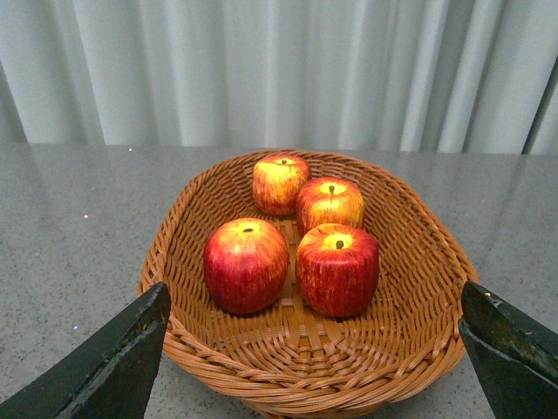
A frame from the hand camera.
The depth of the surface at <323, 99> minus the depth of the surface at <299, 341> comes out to 41 cm.
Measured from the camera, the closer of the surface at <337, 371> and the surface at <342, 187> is the surface at <337, 371>.
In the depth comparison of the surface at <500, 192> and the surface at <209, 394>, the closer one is the surface at <209, 394>.
